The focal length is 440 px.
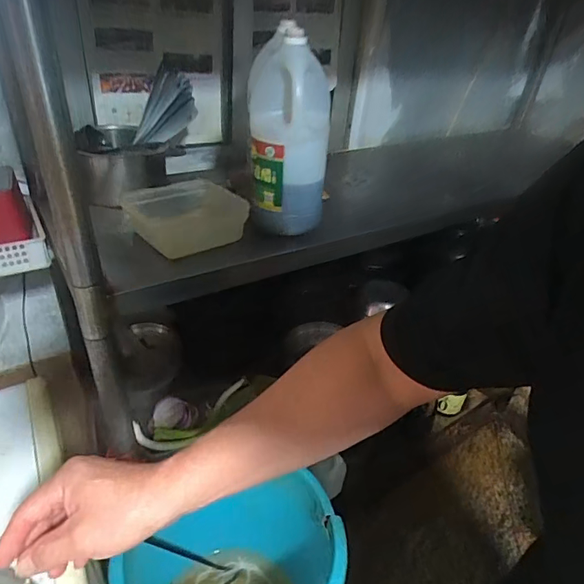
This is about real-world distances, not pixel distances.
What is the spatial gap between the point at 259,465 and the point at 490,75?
1268 mm

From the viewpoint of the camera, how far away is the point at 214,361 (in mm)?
1021

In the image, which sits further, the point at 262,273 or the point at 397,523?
the point at 397,523

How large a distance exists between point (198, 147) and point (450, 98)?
0.70m

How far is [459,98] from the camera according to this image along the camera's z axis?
1.21 m

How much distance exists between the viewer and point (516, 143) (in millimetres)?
1326

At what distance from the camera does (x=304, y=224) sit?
0.71 m

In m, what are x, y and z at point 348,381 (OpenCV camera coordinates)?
(0.049, 0.078, 0.386)

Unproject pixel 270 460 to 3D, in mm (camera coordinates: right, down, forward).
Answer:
(-18, 145, 381)

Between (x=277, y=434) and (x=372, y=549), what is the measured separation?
3.756 ft

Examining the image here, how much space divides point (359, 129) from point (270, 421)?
3.022 ft

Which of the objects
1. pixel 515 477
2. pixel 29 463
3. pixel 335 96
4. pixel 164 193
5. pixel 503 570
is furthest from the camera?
pixel 515 477

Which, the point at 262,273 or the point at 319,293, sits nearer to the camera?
the point at 262,273

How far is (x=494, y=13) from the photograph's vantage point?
1150mm

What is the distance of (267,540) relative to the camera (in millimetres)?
870

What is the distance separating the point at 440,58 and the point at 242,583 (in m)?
1.27

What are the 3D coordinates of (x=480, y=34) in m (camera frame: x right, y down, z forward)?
(0.491, -0.673, 1.156)

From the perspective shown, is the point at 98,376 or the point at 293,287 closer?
the point at 98,376

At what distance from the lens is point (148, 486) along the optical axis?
0.35m

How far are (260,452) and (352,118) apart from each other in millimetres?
927

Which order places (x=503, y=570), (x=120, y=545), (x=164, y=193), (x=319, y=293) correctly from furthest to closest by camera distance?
(x=503, y=570) > (x=319, y=293) > (x=164, y=193) > (x=120, y=545)

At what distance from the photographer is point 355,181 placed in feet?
3.06

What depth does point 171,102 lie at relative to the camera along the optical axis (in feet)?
2.61
